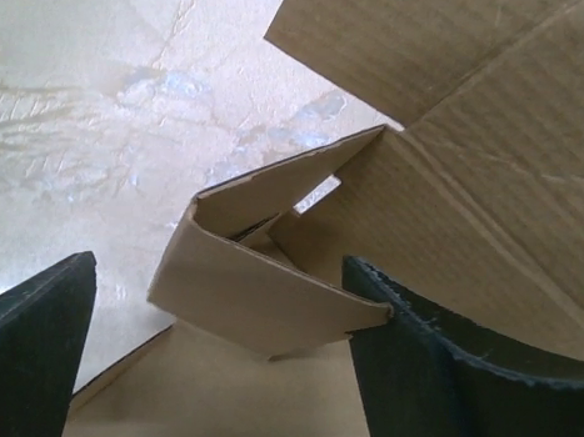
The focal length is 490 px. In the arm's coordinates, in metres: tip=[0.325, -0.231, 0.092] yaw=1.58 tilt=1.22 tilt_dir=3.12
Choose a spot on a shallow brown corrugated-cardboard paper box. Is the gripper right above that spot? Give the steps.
Shallow brown corrugated-cardboard paper box: at (440, 1)
Spot straight below the gripper: (206, 306)
Error right in the image ≈ 0.036 m
Error up in the image ≈ 0.036 m
Image right, in the arm's axes = (cos(yaw), sin(yaw)) = (cos(1.58), sin(1.58)) = (-0.009, 1.000)
Image up, in the arm's axes = (-sin(yaw), cos(yaw)) = (-1.000, -0.009)
Move = error right * image right + error up * image up = 0.036 * (-0.009, 1.000) + 0.036 * (-1.000, -0.009) = (-0.036, 0.036) m
Target = tip + move = (0.325, -0.231) + (-0.036, 0.036) = (0.289, -0.195) m
Distance to move = sqrt((-0.036)^2 + 0.036^2) = 0.051 m
Lined up (within 0.02 m)? 0.051 >= 0.02, so no
